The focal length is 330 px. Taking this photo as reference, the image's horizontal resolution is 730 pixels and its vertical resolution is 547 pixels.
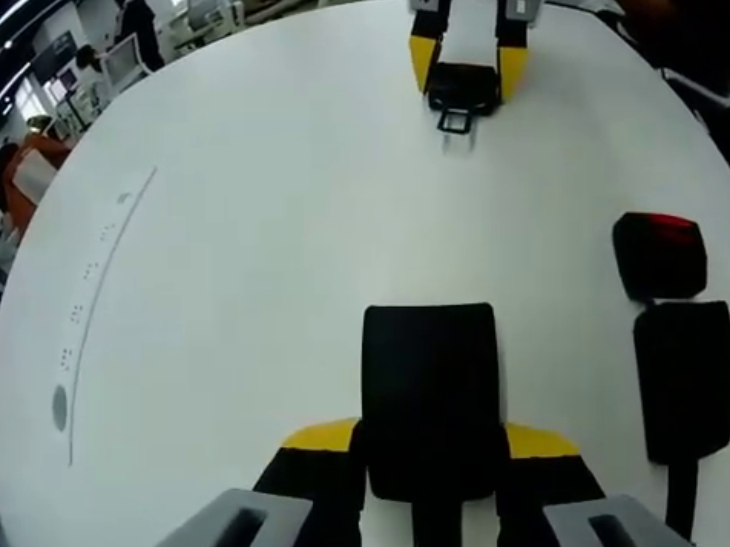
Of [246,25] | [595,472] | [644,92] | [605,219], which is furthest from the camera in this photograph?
[246,25]

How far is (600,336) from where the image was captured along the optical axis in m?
0.121

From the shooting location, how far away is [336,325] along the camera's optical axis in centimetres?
15.3

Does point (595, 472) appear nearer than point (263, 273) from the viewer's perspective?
Yes

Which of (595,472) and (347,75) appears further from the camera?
(347,75)

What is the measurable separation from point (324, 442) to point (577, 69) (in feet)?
1.220

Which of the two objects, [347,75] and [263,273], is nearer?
[263,273]

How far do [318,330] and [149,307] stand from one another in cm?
13.1

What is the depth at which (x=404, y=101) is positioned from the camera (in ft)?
0.756

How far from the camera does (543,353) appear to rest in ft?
0.410

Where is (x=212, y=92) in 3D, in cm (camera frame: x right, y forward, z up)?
(-20.5, 33.5, 22.3)

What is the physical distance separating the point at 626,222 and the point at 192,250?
26.1 cm

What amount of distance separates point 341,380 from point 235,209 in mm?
137

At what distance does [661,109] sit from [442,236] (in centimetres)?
28.6

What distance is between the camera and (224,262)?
0.187 m

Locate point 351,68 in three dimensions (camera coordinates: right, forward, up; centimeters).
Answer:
(-2.2, 28.0, 20.5)

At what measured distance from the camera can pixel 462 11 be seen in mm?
346

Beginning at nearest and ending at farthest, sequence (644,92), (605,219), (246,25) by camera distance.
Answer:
(605,219) → (644,92) → (246,25)

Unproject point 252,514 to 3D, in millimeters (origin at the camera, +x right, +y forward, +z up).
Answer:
(-29, 57, -54)

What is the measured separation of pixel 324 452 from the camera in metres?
0.084

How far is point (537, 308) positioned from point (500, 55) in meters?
0.182

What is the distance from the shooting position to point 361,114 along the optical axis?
23.1 cm

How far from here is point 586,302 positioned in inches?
5.12
